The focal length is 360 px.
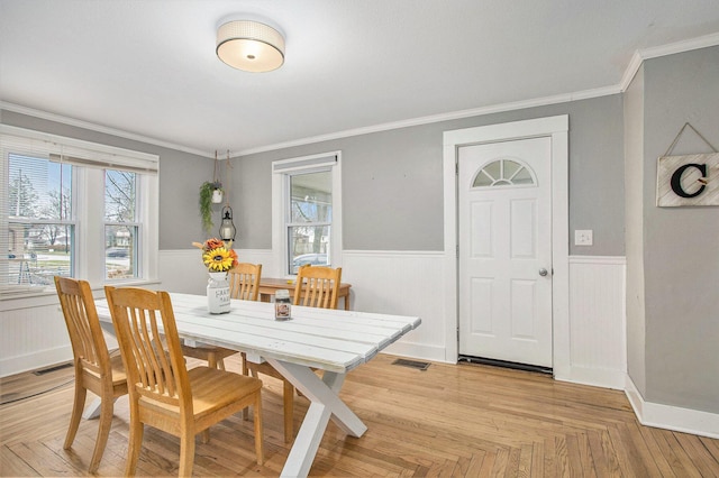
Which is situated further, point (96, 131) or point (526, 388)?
point (96, 131)

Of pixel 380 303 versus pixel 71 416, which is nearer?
pixel 71 416

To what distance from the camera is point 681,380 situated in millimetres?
2170

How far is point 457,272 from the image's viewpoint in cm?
340

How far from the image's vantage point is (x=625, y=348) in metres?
2.75

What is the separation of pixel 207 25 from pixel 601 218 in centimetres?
307

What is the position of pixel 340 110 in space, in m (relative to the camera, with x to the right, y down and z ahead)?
(-0.17, -1.19, 3.30)

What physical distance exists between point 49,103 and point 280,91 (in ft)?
6.64

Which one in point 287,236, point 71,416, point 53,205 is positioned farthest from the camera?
point 287,236

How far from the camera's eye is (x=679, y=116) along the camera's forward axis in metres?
2.19

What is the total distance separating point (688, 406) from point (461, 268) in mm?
1763

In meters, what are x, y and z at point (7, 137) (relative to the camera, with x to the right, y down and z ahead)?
(-3.00, -0.87, 3.04)

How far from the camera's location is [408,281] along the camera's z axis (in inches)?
142

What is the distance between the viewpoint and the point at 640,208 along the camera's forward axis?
2.35 meters

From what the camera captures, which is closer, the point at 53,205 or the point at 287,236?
the point at 53,205

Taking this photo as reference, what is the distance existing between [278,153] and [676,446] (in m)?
4.37

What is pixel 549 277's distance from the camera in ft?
9.95

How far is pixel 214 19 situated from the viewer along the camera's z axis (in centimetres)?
190

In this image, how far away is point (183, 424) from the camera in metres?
1.48

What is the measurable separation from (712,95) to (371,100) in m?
2.24

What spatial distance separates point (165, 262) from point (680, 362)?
15.7ft

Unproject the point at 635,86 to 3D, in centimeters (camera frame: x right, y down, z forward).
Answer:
(190, -105, 246)

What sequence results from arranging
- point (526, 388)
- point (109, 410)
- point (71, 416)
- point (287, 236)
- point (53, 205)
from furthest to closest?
point (287, 236) > point (53, 205) > point (526, 388) > point (71, 416) > point (109, 410)
